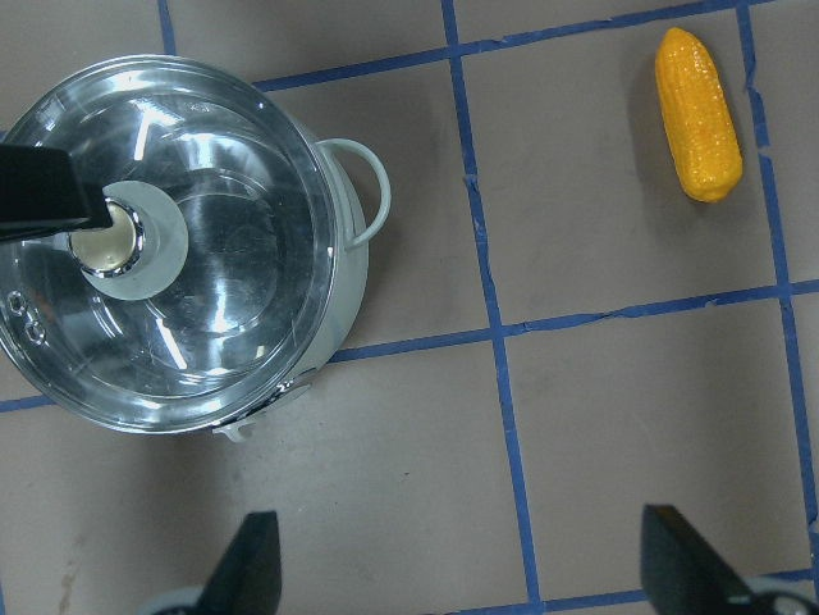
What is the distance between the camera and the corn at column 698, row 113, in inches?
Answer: 17.6 in
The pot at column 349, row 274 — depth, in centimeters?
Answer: 42.0 cm
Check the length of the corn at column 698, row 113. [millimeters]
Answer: 140 mm
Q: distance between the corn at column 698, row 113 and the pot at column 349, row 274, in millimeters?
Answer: 289 mm
